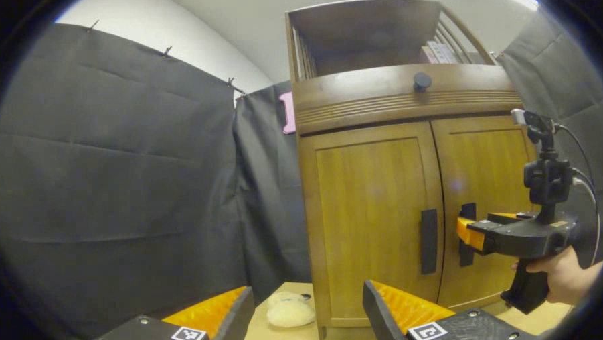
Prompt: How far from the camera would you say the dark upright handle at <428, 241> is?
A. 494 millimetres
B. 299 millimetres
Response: B

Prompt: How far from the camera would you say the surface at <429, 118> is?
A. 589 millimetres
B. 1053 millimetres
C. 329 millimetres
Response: C

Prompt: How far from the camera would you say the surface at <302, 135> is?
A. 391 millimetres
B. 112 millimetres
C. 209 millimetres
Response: A

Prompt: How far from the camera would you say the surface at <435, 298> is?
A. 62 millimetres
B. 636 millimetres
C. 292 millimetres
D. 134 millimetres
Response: C

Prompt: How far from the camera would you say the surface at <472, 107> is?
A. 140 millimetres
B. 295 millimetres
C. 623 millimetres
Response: B

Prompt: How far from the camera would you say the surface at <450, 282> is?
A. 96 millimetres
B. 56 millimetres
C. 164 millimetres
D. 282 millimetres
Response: D

